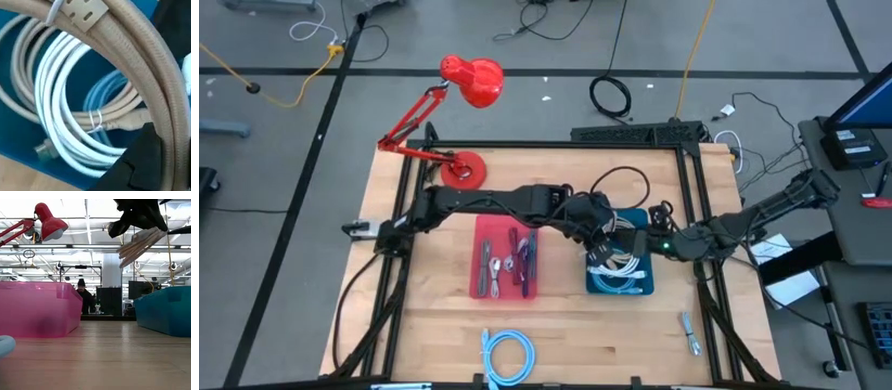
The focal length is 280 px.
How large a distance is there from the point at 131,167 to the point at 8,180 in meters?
0.23

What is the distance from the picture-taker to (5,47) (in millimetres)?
272

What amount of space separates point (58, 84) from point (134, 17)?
162 millimetres

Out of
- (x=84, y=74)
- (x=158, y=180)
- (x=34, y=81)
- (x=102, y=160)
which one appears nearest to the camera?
(x=158, y=180)

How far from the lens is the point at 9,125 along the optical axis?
262 millimetres

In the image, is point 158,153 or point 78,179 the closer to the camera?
point 158,153

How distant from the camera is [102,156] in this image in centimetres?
23.0

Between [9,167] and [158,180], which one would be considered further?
[9,167]

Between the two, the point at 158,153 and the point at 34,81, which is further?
the point at 34,81

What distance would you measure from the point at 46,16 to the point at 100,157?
0.17m

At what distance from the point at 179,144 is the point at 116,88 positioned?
0.19 metres

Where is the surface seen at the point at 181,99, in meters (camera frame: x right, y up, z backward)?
(0.027, -0.001, -0.085)

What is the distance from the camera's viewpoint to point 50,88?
236 mm

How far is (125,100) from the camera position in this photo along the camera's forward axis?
0.833 feet

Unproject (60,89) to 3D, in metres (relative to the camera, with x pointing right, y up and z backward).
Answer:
(-0.027, 0.005, -0.236)

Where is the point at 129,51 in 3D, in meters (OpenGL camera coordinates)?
(0.010, 0.013, -0.081)

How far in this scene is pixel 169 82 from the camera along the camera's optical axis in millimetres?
84

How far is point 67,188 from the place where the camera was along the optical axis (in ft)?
0.91

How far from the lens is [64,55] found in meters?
0.24

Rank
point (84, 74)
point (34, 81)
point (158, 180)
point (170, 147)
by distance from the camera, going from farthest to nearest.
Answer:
point (84, 74)
point (34, 81)
point (170, 147)
point (158, 180)

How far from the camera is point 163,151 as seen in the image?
0.09m
